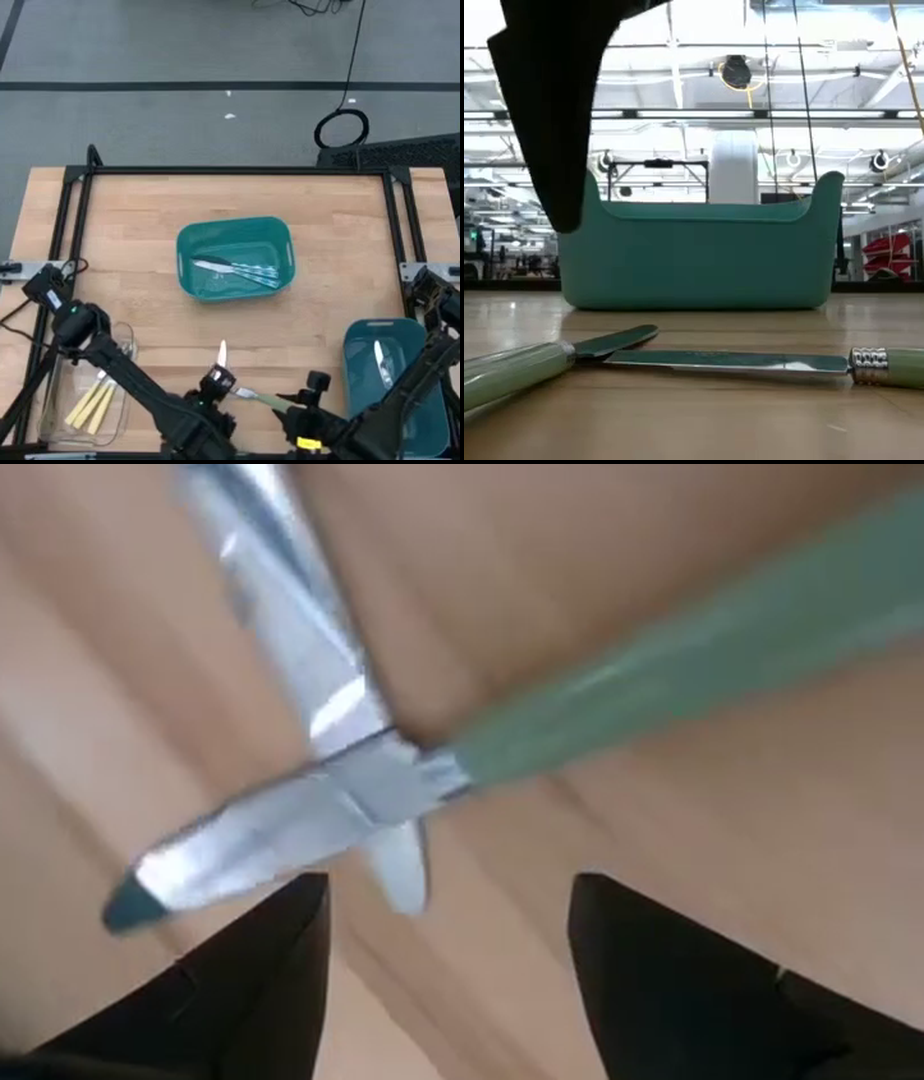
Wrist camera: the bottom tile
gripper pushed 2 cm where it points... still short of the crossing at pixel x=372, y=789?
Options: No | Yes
Yes
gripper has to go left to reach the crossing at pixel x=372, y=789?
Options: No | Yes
Yes
